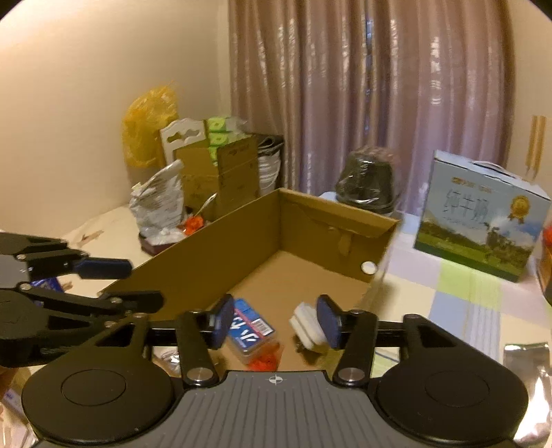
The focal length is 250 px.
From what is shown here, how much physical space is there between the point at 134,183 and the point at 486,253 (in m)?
1.717

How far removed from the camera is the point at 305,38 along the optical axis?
120.5cm

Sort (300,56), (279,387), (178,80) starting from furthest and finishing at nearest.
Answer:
1. (178,80)
2. (300,56)
3. (279,387)

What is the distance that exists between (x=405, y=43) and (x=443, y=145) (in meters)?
0.601

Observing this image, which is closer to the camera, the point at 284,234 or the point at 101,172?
the point at 284,234

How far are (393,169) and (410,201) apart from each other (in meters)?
1.074

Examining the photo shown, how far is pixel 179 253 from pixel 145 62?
1.539m

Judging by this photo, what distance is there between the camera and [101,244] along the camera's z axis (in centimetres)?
105.1

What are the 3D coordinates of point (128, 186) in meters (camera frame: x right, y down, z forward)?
(-0.917, -0.326, 1.402)

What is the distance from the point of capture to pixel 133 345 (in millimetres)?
65

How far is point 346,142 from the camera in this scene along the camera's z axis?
4.676ft

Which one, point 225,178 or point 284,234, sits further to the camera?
point 225,178

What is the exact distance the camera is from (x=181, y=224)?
3.546 feet

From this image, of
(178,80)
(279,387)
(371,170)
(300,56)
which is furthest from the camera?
(178,80)

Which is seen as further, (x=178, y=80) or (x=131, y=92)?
(x=178, y=80)

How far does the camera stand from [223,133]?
4.264 ft

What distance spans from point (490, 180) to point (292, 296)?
417 millimetres

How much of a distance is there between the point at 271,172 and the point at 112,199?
1003 millimetres

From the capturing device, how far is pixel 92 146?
111.1 centimetres

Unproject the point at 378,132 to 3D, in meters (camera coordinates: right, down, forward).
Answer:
(0.574, -0.587, 1.261)

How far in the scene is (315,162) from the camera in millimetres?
1593

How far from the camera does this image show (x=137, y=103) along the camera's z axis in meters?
1.162

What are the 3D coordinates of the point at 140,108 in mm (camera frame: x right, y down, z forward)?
(-736, -717, 1140)
